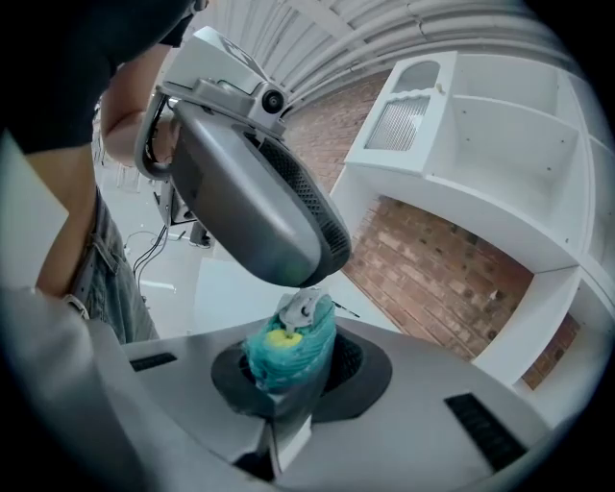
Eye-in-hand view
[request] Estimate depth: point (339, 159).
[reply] Around 1000 millimetres.
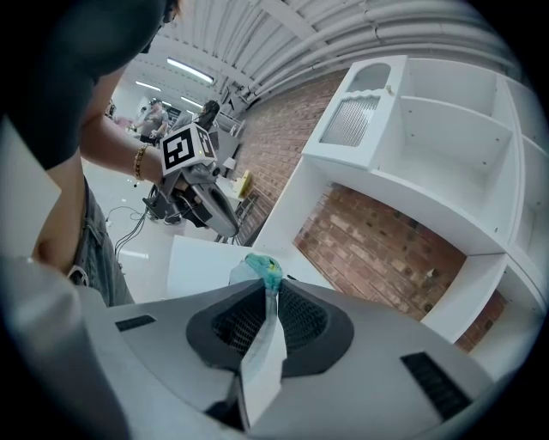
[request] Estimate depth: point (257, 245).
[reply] Around 647 millimetres.
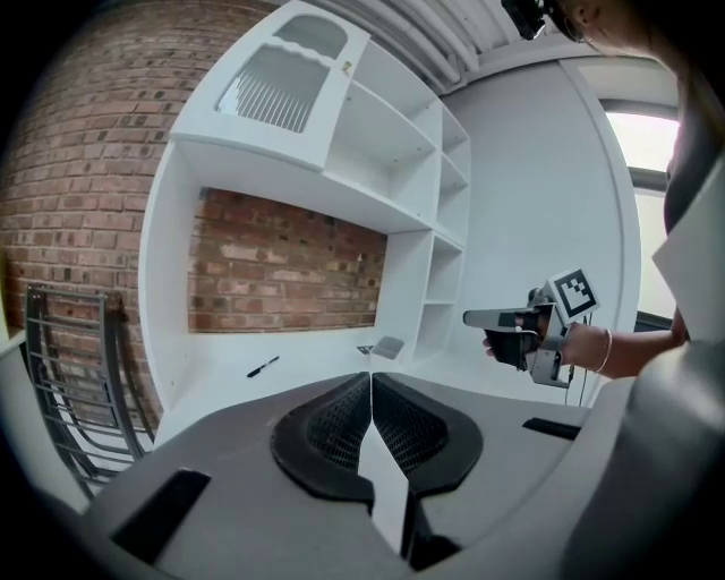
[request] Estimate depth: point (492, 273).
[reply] Around 679 millimetres.
